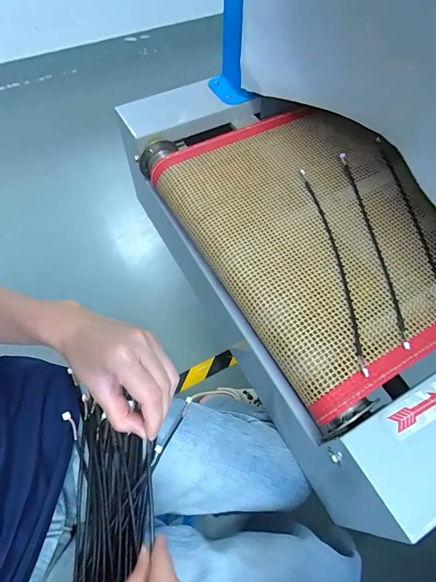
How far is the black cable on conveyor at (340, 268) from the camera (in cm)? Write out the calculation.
Opposite edges: (304, 170), (367, 376)
Real size ≈ 25.1 cm
Size in pixels = √((367 - 304)² + (376 - 170)²) = 215 px
Focal length ≈ 350 px
Depth = focal length · real size / size in pixels = 350 · 25.1 / 215 = 40.9 cm
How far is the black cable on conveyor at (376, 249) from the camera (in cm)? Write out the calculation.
Opposite edges: (343, 152), (408, 349)
Real size ≈ 25.0 cm
Size in pixels = √((408 - 343)² + (349 - 152)²) = 207 px
Depth = focal length · real size / size in pixels = 350 · 25.0 / 207 = 42.3 cm
